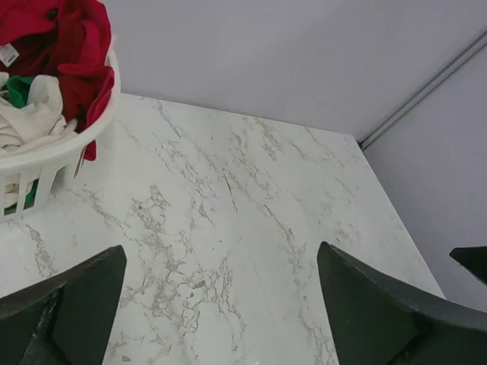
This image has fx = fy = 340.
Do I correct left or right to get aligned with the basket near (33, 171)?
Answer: left
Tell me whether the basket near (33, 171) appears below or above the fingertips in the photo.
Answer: above
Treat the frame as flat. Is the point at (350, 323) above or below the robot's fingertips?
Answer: below
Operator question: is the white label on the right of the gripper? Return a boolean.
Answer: false
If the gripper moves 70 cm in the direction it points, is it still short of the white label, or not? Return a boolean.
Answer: false
